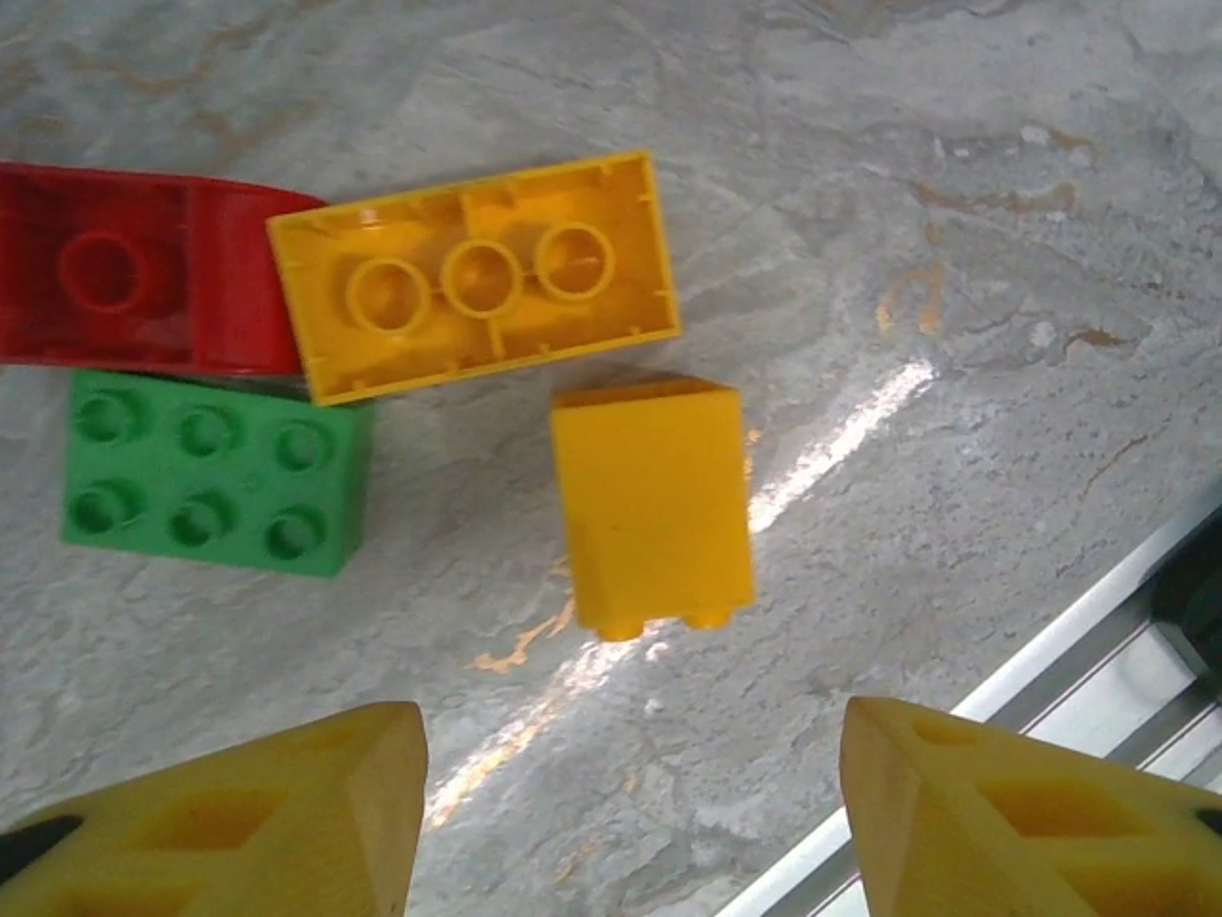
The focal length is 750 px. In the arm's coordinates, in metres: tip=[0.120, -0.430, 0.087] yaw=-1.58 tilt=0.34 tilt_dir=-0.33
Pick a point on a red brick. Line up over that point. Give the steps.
Red brick: pixel (134, 291)
Going straight down, the gripper lands at: (607, 636)
Gap right in the image: about -0.079 m
Gap up in the image: about 0.058 m
Image right, in the arm's axes = (cos(yaw), sin(yaw)) = (cos(-1.58), sin(-1.58)) = (-0.009, -1.000)
Image up, in the arm's axes = (-sin(yaw), cos(yaw)) = (1.000, -0.009)
Move = gap right * image right + gap up * image up = -0.079 * (-0.009, -1.000) + 0.058 * (1.000, -0.009) = (0.059, 0.078) m
Goal = tip + move = (0.120, -0.430) + (0.059, 0.078) = (0.179, -0.352) m
Distance to move = sqrt(0.059^2 + 0.078^2) = 0.098 m
Lined up to begin with (within 0.02 m)? 0.098 >= 0.02, so no
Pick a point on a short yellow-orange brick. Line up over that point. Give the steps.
Short yellow-orange brick: pixel (650, 501)
Going straight down, the gripper lands at: (607, 636)
Gap right in the image: about 0.008 m
Gap up in the image: about 0.023 m
Image right, in the arm's axes = (cos(yaw), sin(yaw)) = (cos(-1.58), sin(-1.58)) = (-0.009, -1.000)
Image up, in the arm's axes = (-sin(yaw), cos(yaw)) = (1.000, -0.009)
Move = gap right * image right + gap up * image up = 0.008 * (-0.009, -1.000) + 0.023 * (1.000, -0.009) = (0.023, -0.008) m
Goal = tip + move = (0.120, -0.430) + (0.023, -0.008) = (0.143, -0.438) m
Distance to move = sqrt(0.023^2 + (-0.008)^2) = 0.024 m
Lined up to begin with (within 0.02 m)? 0.024 >= 0.02, so no
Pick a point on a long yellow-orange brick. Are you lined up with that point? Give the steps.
Long yellow-orange brick: pixel (478, 277)
Going straight down, the gripper lands at: (607, 636)
Gap right in the image: about -0.022 m
Gap up in the image: about 0.062 m
Image right, in the arm's axes = (cos(yaw), sin(yaw)) = (cos(-1.58), sin(-1.58)) = (-0.009, -1.000)
Image up, in the arm's axes = (-sin(yaw), cos(yaw)) = (1.000, -0.009)
Move = gap right * image right + gap up * image up = -0.022 * (-0.009, -1.000) + 0.062 * (1.000, -0.009) = (0.062, 0.021) m
Goal = tip + move = (0.120, -0.430) + (0.062, 0.021) = (0.182, -0.409) m
Distance to move = sqrt(0.062^2 + 0.021^2) = 0.065 m
Lined up (within 0.02 m)? 0.065 >= 0.02, so no
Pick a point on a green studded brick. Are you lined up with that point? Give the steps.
Green studded brick: pixel (210, 469)
Going straight down, the gripper lands at: (607, 636)
Gap right in the image: about -0.068 m
Gap up in the image: about 0.028 m
Image right, in the arm's axes = (cos(yaw), sin(yaw)) = (cos(-1.58), sin(-1.58)) = (-0.009, -1.000)
Image up, in the arm's axes = (-sin(yaw), cos(yaw)) = (1.000, -0.009)
Move = gap right * image right + gap up * image up = -0.068 * (-0.009, -1.000) + 0.028 * (1.000, -0.009) = (0.029, 0.068) m
Goal = tip + move = (0.120, -0.430) + (0.029, 0.068) = (0.149, -0.362) m
Distance to move = sqrt(0.029^2 + 0.068^2) = 0.074 m
Lined up (within 0.02 m)? 0.074 >= 0.02, so no
